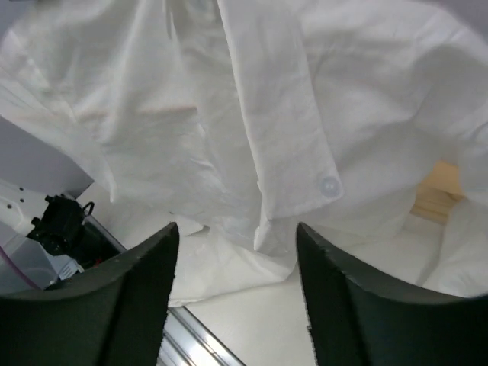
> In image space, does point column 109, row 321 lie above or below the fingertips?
below
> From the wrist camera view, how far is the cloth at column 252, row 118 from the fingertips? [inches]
3.0
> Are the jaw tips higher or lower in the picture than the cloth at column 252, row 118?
lower
